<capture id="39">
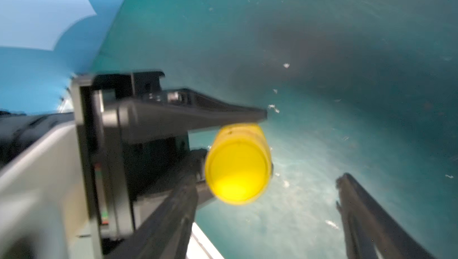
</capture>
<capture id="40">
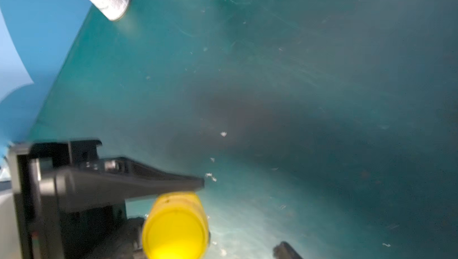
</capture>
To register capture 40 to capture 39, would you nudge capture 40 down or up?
up

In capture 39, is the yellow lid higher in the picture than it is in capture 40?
yes

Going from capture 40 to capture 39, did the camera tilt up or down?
down

